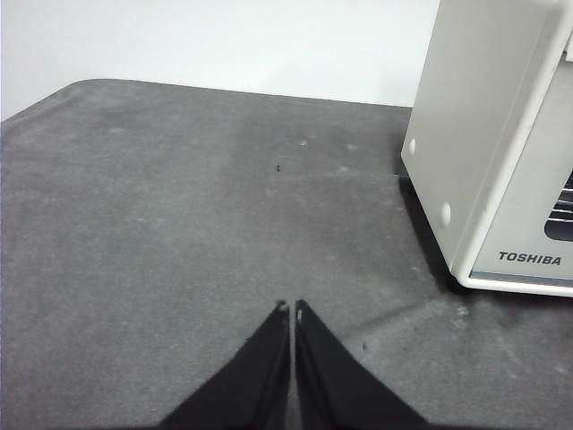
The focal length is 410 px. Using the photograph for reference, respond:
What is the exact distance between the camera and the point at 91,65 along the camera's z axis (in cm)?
67.8

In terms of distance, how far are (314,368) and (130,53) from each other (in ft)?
2.322

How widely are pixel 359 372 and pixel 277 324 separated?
0.029m

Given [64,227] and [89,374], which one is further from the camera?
[64,227]

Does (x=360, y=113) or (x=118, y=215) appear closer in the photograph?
(x=118, y=215)

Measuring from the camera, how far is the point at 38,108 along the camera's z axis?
1.793ft

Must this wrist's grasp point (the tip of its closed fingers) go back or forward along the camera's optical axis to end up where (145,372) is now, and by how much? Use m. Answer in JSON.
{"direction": "forward", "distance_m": 0.108}

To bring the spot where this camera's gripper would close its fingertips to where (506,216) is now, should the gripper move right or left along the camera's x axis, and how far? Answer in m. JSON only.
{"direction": "right", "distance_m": 0.127}

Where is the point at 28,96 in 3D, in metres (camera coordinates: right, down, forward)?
(-0.459, -0.207, 0.707)

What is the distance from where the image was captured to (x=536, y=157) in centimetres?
22.4

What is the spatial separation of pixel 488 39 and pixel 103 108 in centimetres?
49.7

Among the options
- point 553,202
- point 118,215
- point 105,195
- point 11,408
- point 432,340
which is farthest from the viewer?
point 105,195

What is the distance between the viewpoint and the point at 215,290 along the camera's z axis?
0.289 m

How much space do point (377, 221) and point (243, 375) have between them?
0.316 m

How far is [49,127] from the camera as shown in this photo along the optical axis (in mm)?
498

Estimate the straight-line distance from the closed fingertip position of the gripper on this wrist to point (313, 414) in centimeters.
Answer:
4.1

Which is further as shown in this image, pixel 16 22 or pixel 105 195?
pixel 16 22

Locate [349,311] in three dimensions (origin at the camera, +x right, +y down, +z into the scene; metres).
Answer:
(0.039, 0.067, 0.283)

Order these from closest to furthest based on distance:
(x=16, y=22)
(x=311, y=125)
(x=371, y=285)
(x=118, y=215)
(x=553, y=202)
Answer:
(x=553, y=202), (x=371, y=285), (x=118, y=215), (x=311, y=125), (x=16, y=22)

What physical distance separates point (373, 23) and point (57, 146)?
47.9 centimetres

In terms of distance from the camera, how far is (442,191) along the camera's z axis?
1.018 ft

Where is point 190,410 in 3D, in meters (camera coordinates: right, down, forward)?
(-0.018, 0.033, 0.070)

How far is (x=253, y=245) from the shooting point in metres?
0.336

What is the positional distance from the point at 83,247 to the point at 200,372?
0.499 ft

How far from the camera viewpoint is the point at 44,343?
0.793 feet

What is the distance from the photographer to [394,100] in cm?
69.7

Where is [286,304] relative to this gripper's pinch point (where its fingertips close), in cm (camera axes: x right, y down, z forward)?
(-0.5, 3.2, 15.8)
